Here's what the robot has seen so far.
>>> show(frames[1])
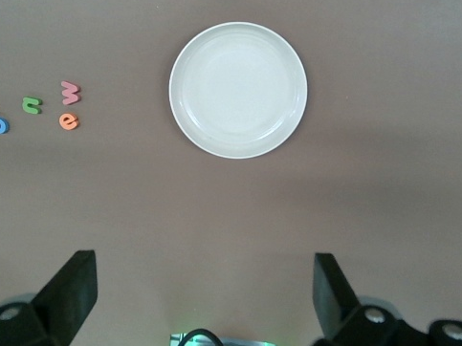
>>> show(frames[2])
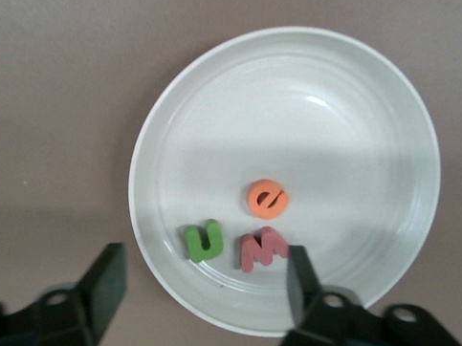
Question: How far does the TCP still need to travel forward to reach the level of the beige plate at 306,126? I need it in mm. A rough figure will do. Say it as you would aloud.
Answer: eighty-seven millimetres

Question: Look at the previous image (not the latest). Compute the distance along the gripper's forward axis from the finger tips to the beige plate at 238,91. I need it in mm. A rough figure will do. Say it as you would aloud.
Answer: three hundred ninety-eight millimetres

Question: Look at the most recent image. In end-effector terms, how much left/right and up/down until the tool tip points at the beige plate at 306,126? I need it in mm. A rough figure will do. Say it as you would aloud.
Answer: right: sixty millimetres and up: fifty millimetres

